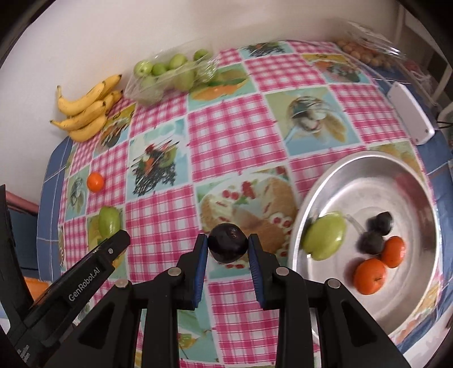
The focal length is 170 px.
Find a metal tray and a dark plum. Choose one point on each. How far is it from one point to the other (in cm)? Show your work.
Metal tray: at (365, 184), depth ≈ 16.3 cm
Dark plum: at (227, 243), depth ≈ 11.3 cm
Difference across the image ≈ 17.8 cm
Depth difference = 16.3 - 11.3 = 5.0 cm
Total distance = sqrt(difference across the image^2 + depth difference^2) = sqrt(17.8^2 + 5.0^2) = 18.5 cm
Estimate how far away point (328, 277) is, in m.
0.151
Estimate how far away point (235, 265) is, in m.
0.182
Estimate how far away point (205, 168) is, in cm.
22.3
